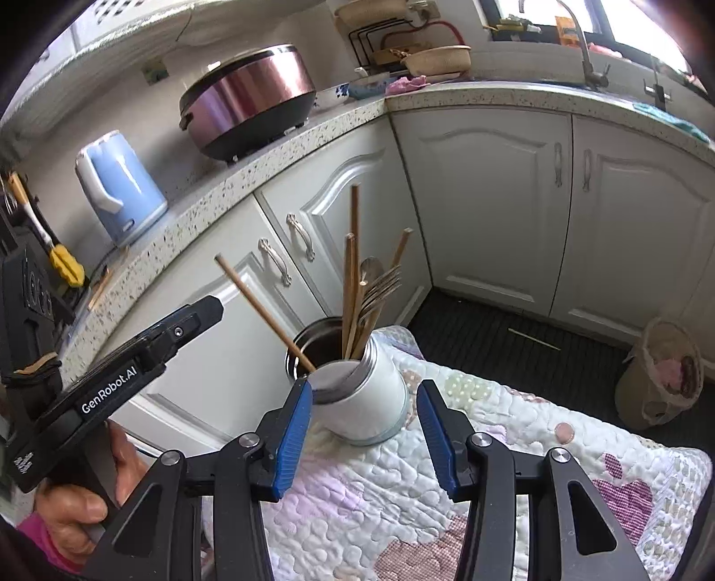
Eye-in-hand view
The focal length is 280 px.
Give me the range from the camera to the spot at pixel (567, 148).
Roughly 38cm.
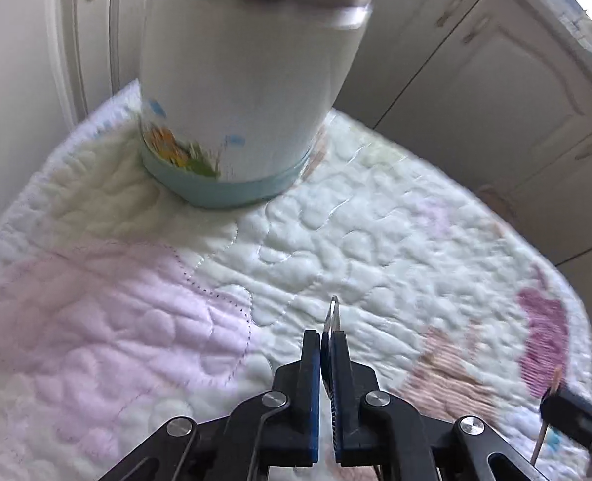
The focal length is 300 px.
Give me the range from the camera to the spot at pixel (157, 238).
Roughly 14cm.
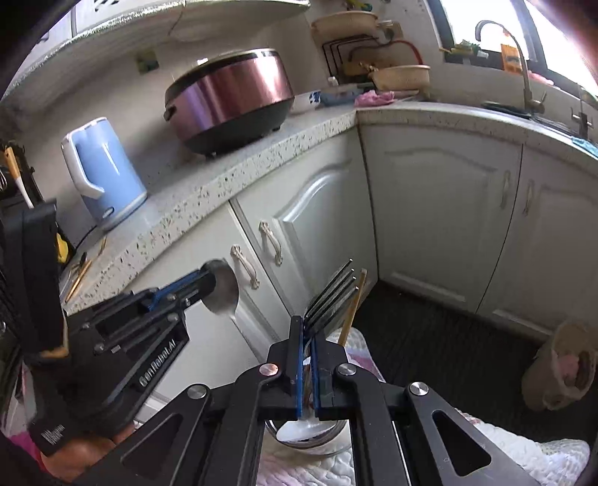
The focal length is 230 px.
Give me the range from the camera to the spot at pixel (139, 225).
Roughly 29cm.
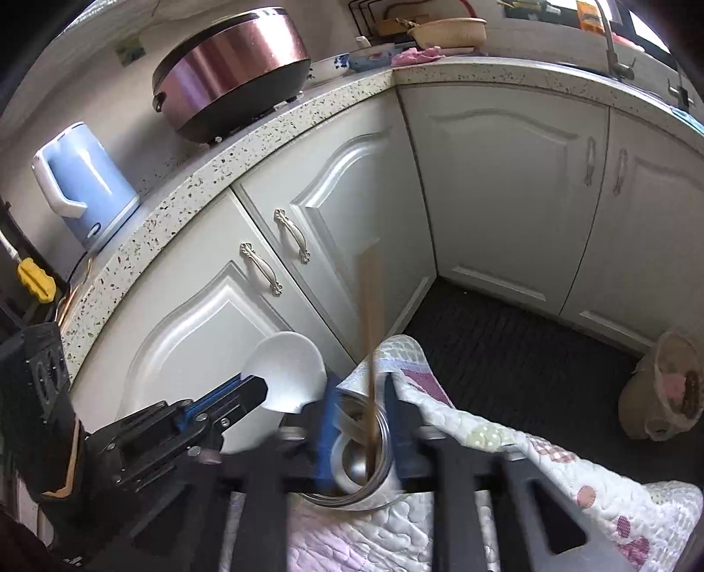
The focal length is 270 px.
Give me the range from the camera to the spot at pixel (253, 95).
Roughly 31cm.
